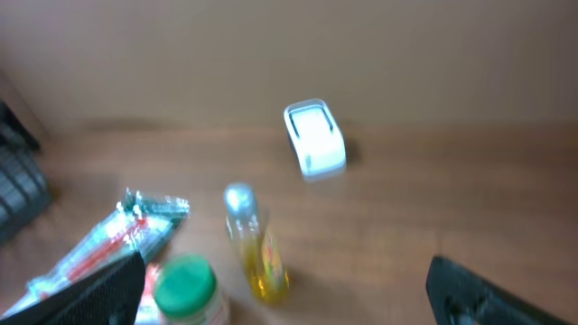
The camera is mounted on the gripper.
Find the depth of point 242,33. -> 0.596 m
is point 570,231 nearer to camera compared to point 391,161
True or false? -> True
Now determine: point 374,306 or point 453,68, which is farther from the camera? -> Point 453,68
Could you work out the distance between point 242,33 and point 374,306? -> 0.537 m
